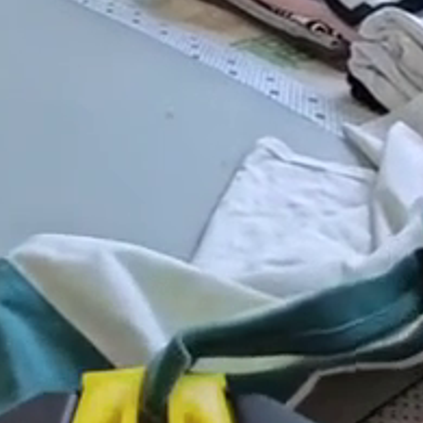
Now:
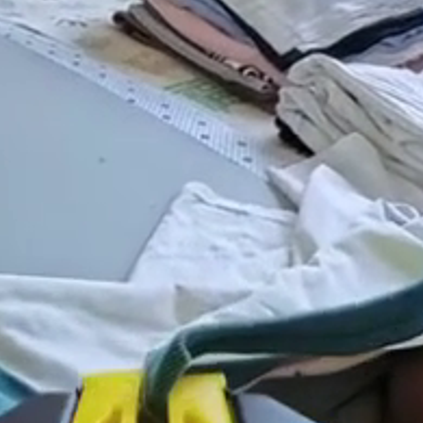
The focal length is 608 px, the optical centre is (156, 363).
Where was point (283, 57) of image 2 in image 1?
[352, 11]
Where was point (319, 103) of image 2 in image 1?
[394, 58]
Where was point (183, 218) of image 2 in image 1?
[257, 174]
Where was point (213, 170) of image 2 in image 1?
[286, 126]
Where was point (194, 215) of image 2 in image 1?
[268, 172]
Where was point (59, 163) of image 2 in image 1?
[124, 119]
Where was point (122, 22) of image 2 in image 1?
out of view
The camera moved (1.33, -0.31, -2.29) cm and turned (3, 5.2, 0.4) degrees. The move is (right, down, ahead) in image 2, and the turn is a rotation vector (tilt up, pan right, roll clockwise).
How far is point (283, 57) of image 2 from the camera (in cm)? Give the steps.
In image 1: (352, 11)
Lens distortion: too large to triangulate
Estimated depth ~ 73.0 cm
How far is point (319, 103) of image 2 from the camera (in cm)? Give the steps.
In image 1: (394, 58)
Lens distortion: too large to triangulate
Estimated depth ~ 64.2 cm
